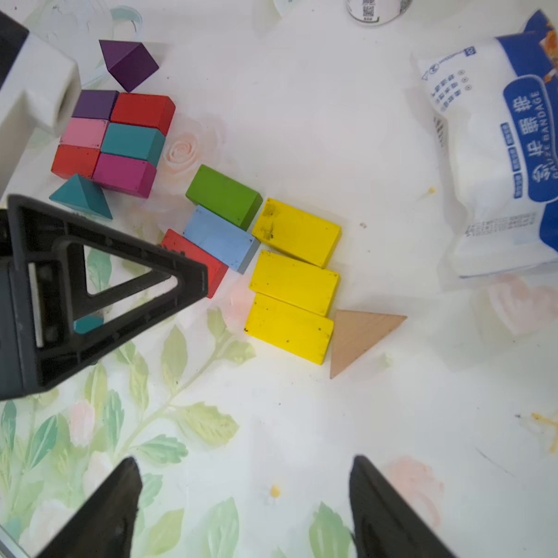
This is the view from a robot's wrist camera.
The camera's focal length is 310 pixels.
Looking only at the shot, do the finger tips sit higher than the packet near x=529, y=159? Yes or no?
No.
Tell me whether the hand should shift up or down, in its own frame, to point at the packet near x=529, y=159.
Up.
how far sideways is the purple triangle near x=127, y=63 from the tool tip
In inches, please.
Left by 5 inches.
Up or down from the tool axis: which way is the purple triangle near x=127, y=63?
Up.
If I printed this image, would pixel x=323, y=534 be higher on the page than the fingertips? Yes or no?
No.
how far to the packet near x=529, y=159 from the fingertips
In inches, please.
~8 inches.
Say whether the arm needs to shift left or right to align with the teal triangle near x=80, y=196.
Left.
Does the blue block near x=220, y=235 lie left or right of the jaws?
Left.
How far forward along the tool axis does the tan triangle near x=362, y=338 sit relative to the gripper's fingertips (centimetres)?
~10 centimetres.
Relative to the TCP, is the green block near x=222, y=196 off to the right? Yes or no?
No.
